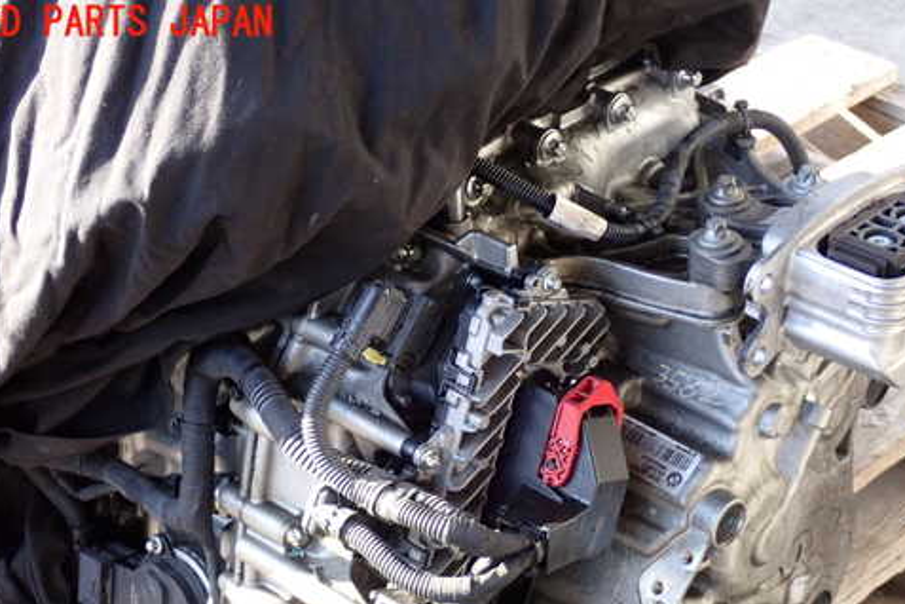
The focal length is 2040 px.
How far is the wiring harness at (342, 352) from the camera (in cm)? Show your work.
Endpoints: (365, 286), (517, 553)
True span ≈ 17.6 cm
Span in the image = √((517 − 365)² + (553 − 286)²) = 307 px
Distance from the camera = focal length × true span ÷ span in the image = 2040 × 17.6 ÷ 307 = 117.0 cm
